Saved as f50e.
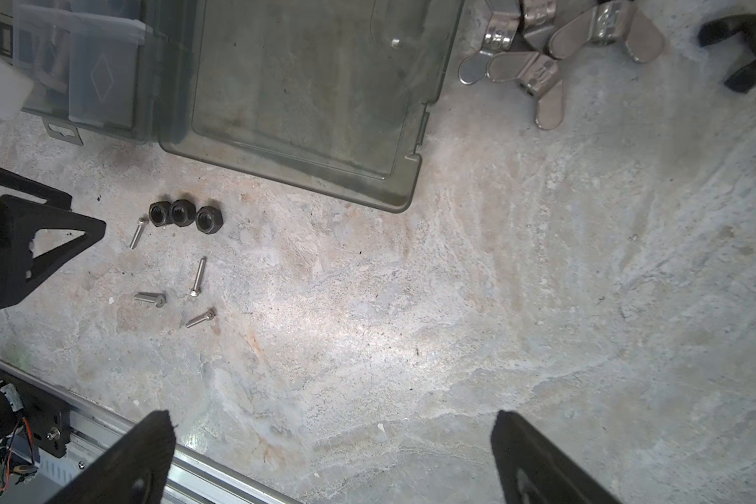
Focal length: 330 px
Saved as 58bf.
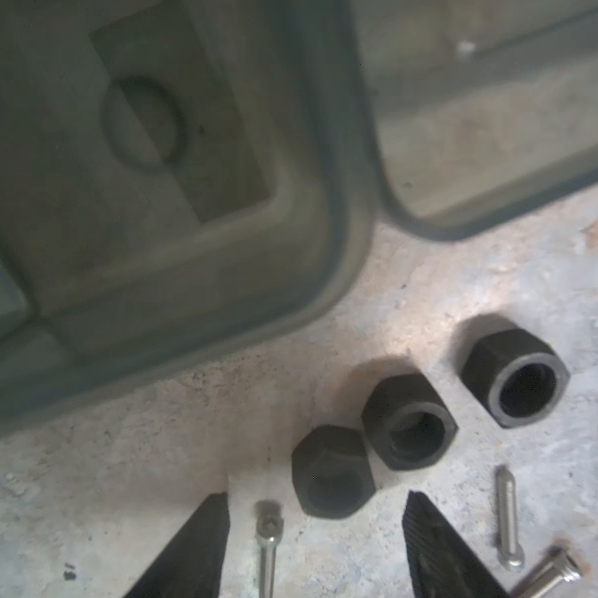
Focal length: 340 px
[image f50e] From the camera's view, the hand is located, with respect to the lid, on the right.
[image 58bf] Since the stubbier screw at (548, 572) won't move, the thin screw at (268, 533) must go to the right in the image to meet it.
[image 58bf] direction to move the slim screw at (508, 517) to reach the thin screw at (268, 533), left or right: left
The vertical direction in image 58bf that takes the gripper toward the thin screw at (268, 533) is down.
